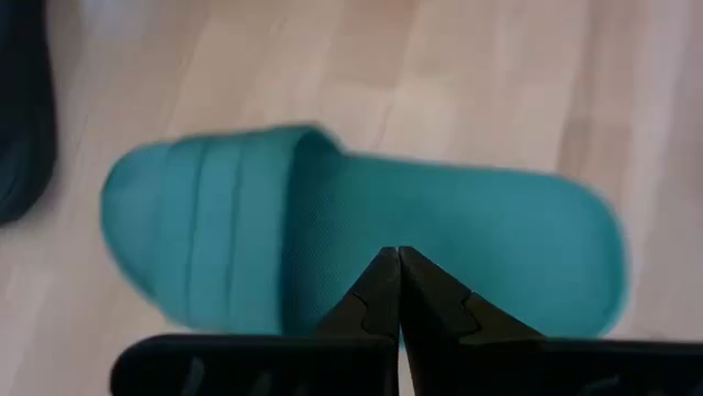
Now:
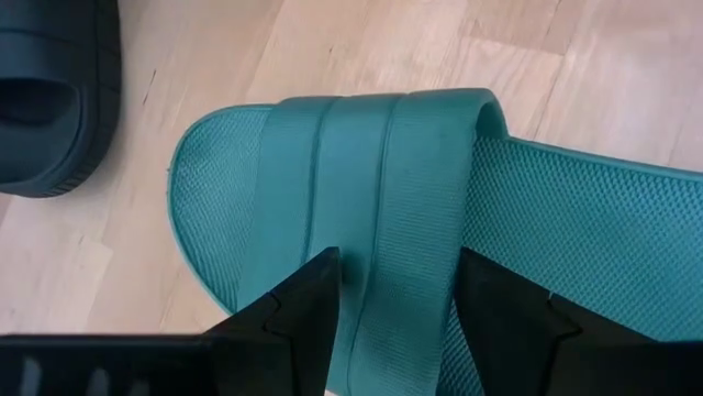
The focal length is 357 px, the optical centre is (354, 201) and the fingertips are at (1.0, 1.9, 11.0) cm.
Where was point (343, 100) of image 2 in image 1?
[216, 138]
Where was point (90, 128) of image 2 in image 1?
[30, 168]
